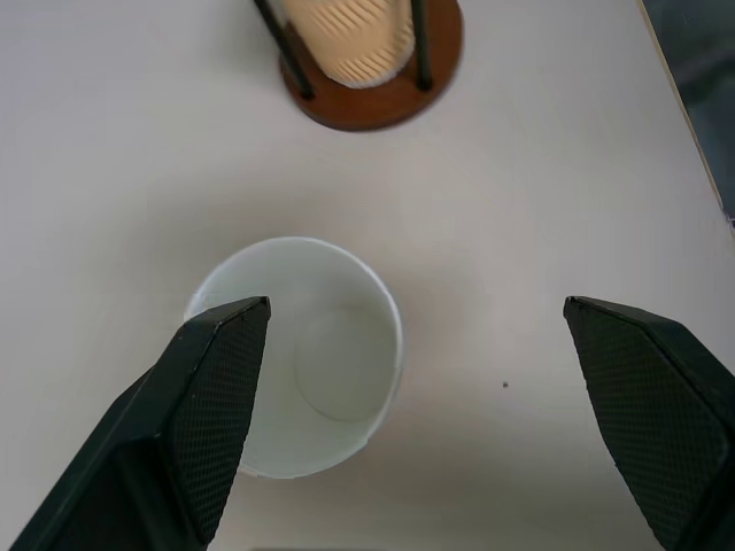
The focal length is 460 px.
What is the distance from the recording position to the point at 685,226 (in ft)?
0.685

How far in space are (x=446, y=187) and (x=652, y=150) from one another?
0.333 feet

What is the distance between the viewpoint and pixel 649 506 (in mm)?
73

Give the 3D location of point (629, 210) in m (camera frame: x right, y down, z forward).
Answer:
(0.125, -0.032, 0.214)

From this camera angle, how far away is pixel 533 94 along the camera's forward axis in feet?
0.765

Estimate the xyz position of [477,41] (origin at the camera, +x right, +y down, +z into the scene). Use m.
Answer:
(0.059, -0.128, 0.243)

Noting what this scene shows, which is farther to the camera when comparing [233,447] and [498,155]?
[498,155]

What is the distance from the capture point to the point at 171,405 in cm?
6.1

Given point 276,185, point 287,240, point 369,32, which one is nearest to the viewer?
point 287,240

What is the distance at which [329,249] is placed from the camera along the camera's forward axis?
0.496 feet

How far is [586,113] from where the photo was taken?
8.95 inches

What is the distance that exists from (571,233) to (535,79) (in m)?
0.085

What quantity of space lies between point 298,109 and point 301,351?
0.442 ft

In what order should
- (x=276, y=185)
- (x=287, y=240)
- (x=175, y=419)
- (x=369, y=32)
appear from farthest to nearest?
(x=276, y=185) → (x=369, y=32) → (x=287, y=240) → (x=175, y=419)

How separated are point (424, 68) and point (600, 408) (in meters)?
0.176

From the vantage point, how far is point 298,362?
22.4cm

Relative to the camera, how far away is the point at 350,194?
23.8 cm

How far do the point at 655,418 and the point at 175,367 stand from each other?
0.076m

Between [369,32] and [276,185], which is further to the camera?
[276,185]

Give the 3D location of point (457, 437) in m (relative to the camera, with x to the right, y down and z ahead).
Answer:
(0.040, 0.073, 0.203)

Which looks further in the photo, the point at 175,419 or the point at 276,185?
the point at 276,185

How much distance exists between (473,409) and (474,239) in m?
0.081

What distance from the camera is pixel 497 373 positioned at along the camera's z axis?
0.676 feet
